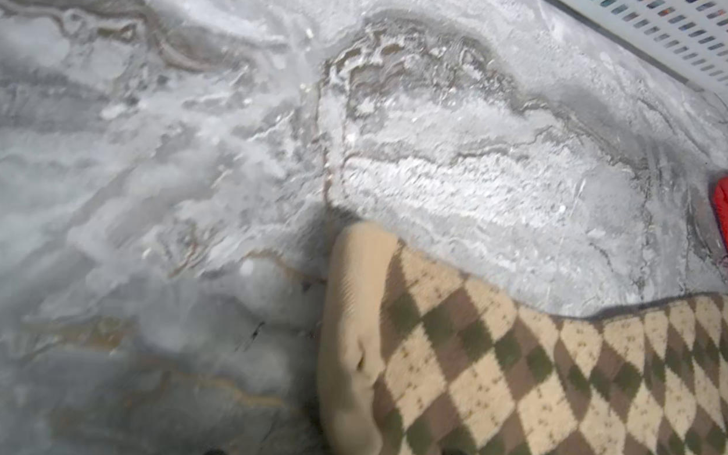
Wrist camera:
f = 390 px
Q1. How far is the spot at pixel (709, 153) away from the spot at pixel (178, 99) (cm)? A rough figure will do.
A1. 36 cm

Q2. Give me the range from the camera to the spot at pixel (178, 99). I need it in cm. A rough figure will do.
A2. 13 cm

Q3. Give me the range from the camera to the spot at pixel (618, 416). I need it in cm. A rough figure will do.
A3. 18 cm

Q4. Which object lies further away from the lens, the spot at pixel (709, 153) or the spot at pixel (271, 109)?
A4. the spot at pixel (709, 153)

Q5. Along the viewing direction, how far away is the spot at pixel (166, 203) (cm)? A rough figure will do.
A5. 12 cm

